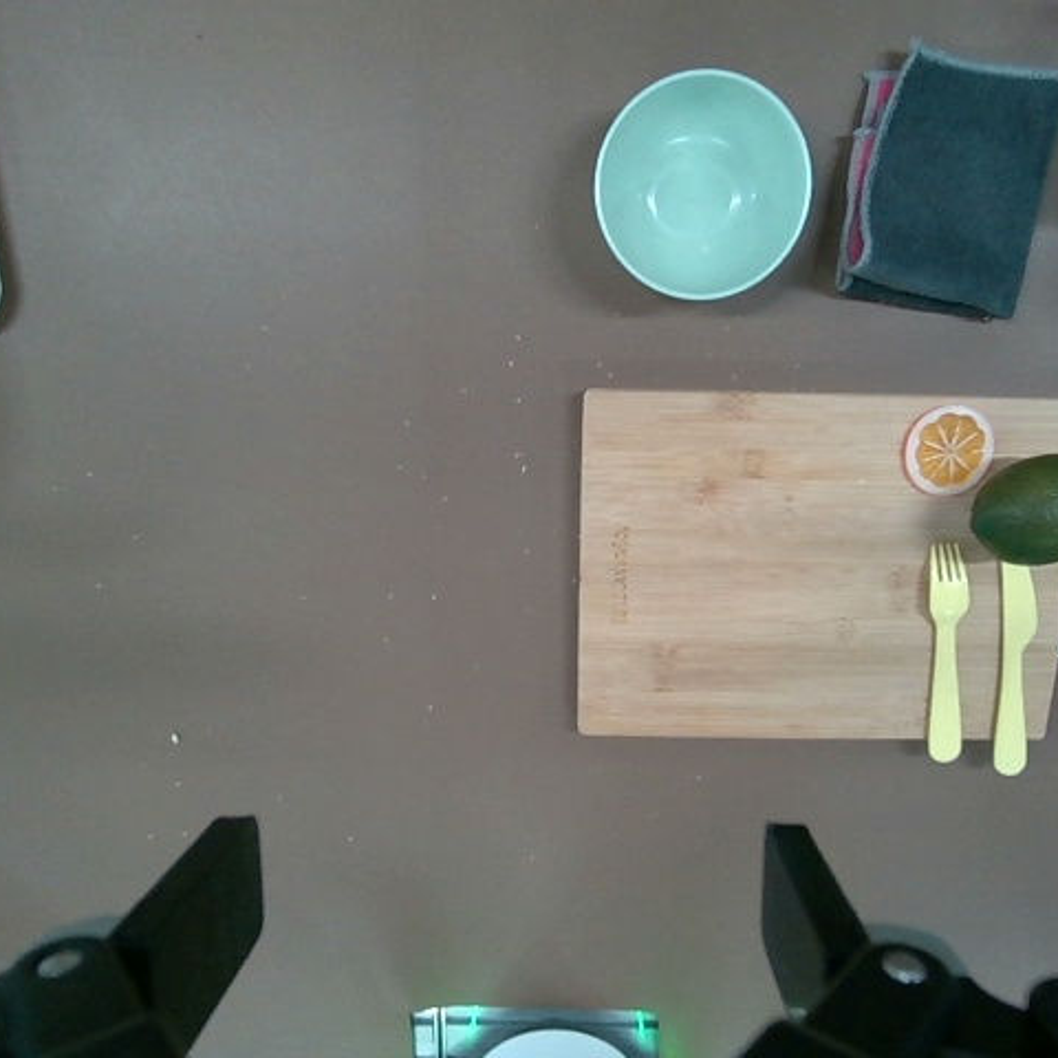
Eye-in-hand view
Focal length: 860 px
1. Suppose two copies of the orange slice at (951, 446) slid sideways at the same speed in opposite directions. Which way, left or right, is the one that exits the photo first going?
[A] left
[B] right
[B] right
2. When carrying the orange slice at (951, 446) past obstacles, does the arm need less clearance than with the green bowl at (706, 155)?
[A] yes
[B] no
[A] yes
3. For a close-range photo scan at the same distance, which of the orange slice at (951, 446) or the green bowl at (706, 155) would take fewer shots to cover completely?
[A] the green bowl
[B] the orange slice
[B] the orange slice
